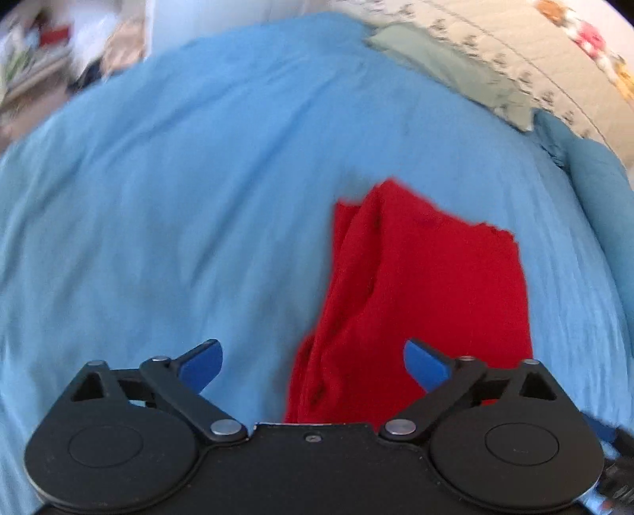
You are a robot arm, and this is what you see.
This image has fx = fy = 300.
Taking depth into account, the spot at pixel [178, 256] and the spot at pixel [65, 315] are 10.5 cm apart.
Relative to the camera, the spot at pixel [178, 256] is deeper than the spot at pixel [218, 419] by 15.2 cm.
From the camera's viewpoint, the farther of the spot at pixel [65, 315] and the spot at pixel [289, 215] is the spot at pixel [289, 215].
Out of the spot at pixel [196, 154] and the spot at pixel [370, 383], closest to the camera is the spot at pixel [370, 383].
